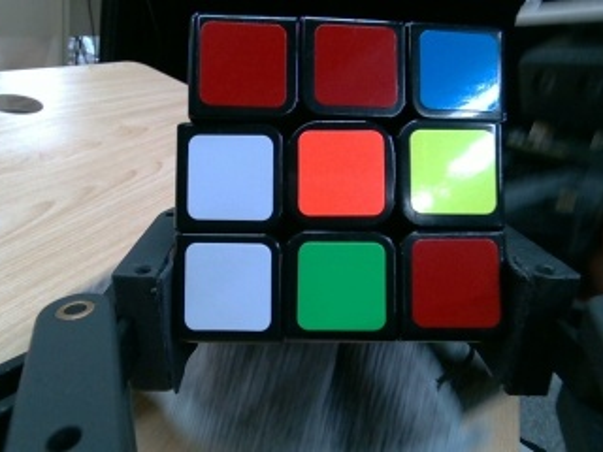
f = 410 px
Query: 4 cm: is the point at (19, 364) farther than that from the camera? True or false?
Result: True.
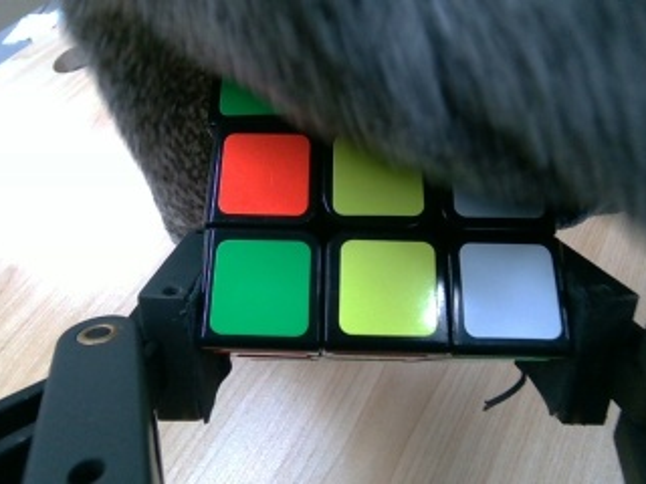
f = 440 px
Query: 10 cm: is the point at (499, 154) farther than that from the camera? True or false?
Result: False.
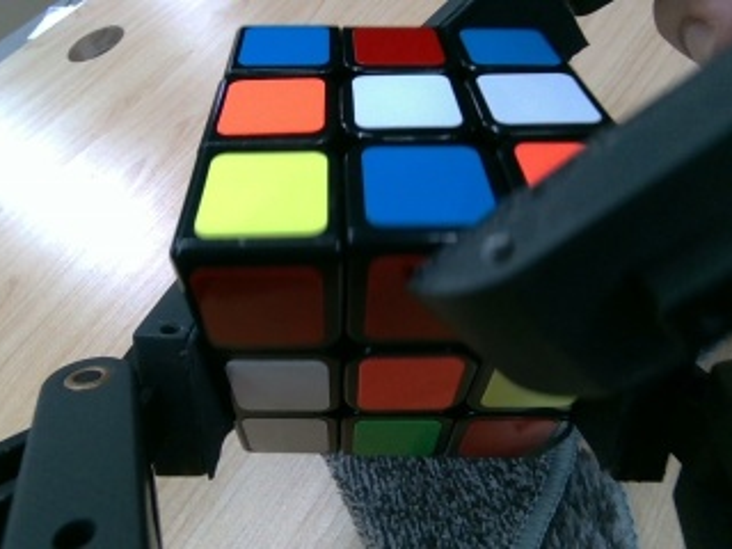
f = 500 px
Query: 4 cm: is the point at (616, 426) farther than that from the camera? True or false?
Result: True.
